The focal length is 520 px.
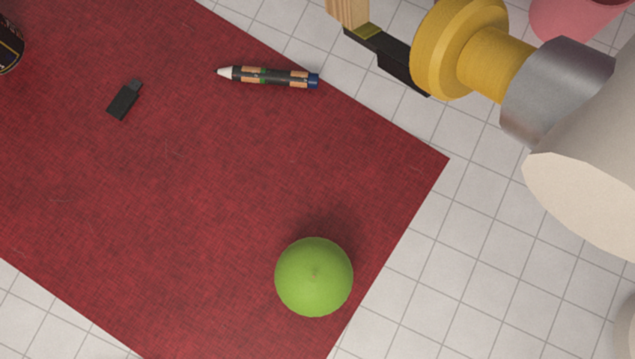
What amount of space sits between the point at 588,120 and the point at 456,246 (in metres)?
0.30

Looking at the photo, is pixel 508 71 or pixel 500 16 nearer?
pixel 508 71

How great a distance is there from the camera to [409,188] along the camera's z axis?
55.2 centimetres

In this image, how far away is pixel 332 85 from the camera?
22.58 inches

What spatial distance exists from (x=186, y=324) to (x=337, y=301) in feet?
0.53

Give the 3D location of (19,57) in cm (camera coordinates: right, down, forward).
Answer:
(-32.3, -13.3, 56.8)

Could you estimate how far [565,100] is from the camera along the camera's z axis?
0.28m

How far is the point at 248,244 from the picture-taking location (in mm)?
541

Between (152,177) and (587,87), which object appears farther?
(152,177)

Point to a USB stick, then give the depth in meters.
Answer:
[124, 99], 0.558 meters

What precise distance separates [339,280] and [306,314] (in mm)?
45

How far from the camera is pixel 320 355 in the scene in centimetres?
52.2

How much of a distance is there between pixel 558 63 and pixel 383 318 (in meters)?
0.33

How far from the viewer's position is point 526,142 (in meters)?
0.31

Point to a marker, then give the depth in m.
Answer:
[270,76], 0.556 m

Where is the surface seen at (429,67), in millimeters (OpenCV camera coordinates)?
(72, -72, 337)

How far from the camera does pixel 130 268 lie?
1.760ft

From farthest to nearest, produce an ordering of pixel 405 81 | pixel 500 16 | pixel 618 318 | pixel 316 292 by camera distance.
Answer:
pixel 618 318, pixel 316 292, pixel 405 81, pixel 500 16

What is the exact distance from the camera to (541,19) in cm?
56.2
